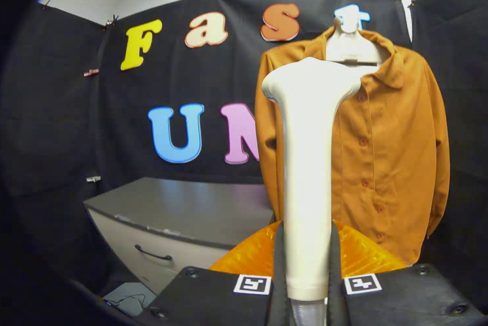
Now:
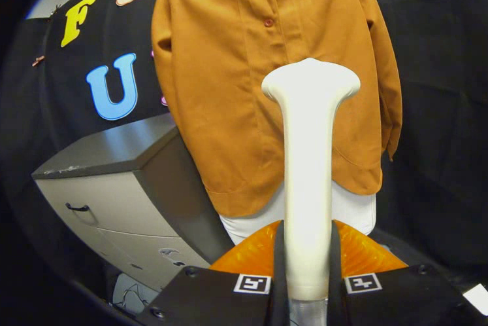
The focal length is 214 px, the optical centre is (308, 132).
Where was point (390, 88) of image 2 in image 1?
[441, 192]
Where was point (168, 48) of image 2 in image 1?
[273, 146]
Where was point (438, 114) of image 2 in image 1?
[472, 199]
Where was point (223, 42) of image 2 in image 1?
hidden
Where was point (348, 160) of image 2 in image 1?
[400, 243]
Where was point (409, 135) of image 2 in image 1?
[446, 213]
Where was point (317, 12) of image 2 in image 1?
[401, 132]
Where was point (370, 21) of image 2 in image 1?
[437, 138]
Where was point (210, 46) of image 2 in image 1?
hidden
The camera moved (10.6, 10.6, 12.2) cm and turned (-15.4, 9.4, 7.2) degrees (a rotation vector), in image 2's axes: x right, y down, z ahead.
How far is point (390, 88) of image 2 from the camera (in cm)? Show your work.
Match in image 1: (441, 192)
Lens distortion: too large to triangulate
Estimated depth ≈ 42.5 cm
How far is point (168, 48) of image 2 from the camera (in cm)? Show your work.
Match in image 1: (273, 146)
Lens distortion: too large to triangulate
Estimated depth ≈ 29.9 cm
